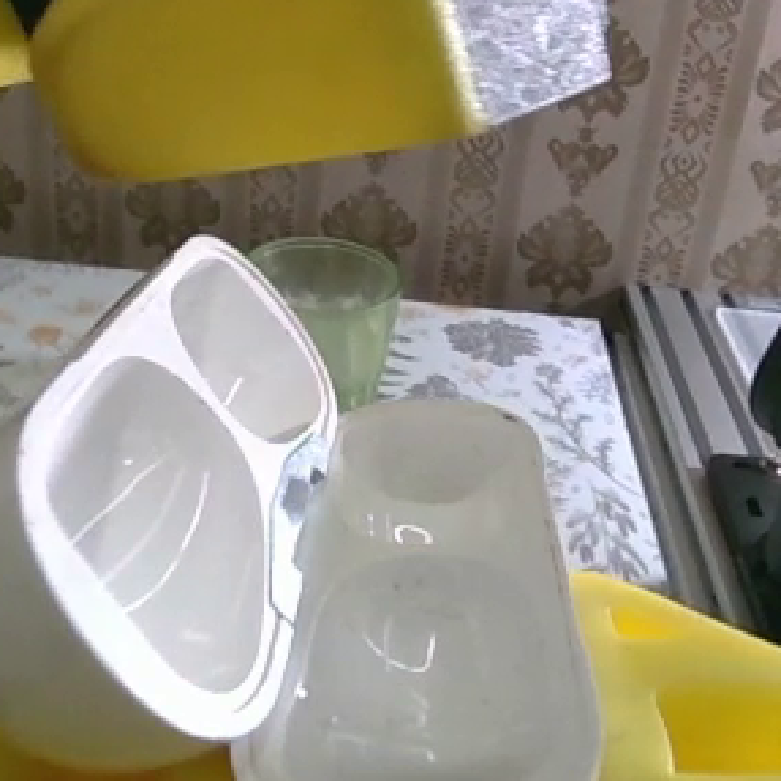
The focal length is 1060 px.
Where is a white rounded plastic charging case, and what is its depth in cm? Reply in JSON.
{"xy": [180, 561], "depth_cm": 6.3}
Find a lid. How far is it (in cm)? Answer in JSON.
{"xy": [172, 453], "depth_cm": 6.9}
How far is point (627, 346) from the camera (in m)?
0.704
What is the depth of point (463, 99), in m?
0.100
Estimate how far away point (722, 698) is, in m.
0.068
